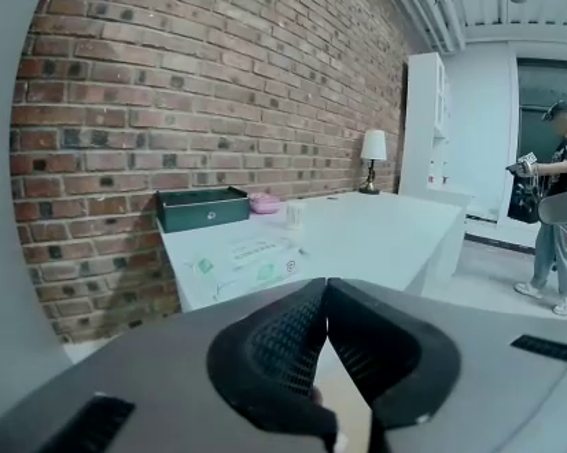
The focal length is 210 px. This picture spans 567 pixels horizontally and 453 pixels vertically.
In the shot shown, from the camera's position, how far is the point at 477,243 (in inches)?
80.08

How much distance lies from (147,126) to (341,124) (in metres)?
0.92

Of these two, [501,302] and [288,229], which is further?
[501,302]

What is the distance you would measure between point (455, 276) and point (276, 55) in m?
2.12

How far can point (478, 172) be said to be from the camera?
6.046 ft

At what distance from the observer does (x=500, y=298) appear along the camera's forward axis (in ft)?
3.63

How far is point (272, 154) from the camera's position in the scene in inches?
32.33

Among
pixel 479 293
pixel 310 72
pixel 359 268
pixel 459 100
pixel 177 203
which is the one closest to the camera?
pixel 359 268

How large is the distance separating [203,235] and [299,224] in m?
0.26

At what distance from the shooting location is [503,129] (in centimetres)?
146.4

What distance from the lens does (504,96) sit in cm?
131.1

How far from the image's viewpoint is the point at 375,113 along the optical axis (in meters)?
1.21

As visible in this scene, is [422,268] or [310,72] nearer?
[422,268]

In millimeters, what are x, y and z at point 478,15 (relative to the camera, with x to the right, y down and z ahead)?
(2316, -2487, 981)

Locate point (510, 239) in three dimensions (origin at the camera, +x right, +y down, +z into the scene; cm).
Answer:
(280.4, 35.0, 175.0)

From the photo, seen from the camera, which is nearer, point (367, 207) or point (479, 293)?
point (367, 207)

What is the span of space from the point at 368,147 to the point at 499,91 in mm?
2384

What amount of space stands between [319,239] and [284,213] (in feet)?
0.77

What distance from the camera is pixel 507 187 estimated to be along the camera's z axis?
162.9 centimetres

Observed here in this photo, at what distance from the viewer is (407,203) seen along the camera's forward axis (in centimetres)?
97.5

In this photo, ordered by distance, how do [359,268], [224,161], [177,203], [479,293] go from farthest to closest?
[479,293] → [224,161] → [177,203] → [359,268]

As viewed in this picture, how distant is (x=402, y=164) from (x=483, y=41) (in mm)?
2328

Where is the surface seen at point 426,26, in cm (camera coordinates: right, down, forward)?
(155.3, -221.6, 129.3)
